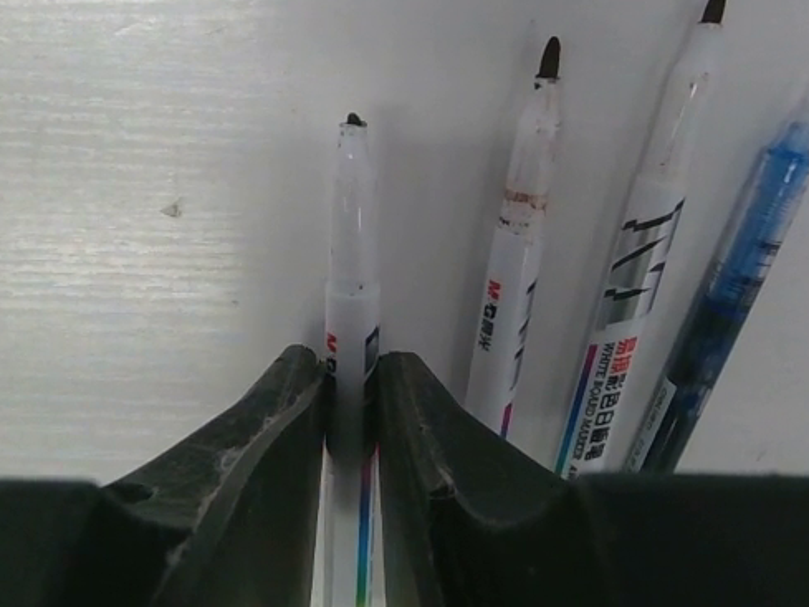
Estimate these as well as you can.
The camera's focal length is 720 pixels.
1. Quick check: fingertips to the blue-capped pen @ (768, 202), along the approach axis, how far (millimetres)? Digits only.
19
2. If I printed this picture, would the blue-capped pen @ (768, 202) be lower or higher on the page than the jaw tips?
higher
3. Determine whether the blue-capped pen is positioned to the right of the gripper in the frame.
yep
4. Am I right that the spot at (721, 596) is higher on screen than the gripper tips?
nope
